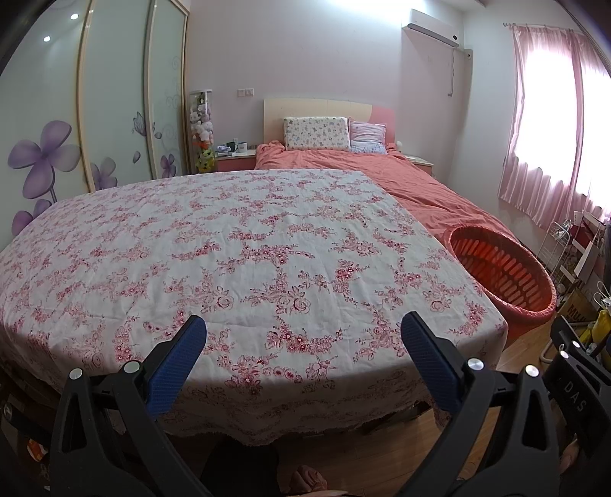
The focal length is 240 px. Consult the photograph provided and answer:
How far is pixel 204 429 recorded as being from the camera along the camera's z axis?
196 millimetres

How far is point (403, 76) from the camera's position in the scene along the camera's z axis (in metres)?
2.110

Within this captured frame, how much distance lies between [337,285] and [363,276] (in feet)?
0.123

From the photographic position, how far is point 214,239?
32.6 centimetres

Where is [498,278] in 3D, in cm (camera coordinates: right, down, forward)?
(47.0, 7.1, 42.7)

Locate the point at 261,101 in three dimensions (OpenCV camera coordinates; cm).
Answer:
(-46.6, -159.6, 215.6)

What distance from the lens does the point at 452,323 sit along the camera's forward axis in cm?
20.9

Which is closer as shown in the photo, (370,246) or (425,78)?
(370,246)

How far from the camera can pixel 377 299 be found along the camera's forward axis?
9.52 inches

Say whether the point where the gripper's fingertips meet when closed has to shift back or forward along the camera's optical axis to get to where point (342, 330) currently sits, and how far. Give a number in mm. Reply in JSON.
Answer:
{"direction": "forward", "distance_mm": 75}

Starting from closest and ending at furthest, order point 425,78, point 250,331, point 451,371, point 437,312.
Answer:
point 451,371
point 250,331
point 437,312
point 425,78

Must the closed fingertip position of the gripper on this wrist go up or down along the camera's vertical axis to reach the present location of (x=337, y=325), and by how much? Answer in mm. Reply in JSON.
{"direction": "down", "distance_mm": 36}

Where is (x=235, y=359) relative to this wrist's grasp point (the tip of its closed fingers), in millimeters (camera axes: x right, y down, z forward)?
(-57, 56, 44)

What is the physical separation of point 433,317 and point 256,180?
1.615ft

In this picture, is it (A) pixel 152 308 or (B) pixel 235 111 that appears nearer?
(A) pixel 152 308

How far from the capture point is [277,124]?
223.4 centimetres

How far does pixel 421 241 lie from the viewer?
13.66 inches

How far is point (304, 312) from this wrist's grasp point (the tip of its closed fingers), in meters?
0.097

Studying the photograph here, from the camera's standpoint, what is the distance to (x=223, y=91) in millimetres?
2023

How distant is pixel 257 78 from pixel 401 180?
183.6 cm

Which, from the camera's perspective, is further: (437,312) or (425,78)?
(425,78)

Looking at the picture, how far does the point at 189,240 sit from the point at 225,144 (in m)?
2.391

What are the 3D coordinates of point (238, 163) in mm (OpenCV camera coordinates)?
(-648, -837, 2146)

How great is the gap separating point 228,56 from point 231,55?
0.037 meters

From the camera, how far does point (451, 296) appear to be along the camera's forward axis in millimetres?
244

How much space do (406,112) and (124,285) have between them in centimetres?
313.9

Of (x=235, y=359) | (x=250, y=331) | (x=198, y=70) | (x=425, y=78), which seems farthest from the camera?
(x=425, y=78)
